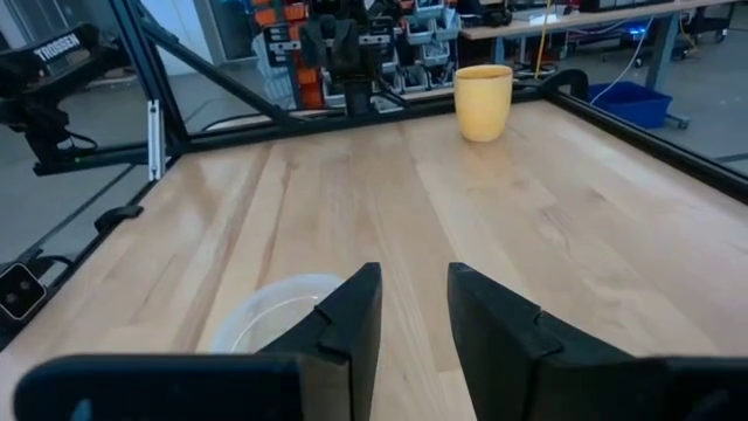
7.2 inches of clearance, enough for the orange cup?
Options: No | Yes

Yes

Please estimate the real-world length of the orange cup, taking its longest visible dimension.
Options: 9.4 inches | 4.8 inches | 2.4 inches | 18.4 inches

4.8 inches

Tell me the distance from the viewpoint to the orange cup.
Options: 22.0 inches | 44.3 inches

22.0 inches

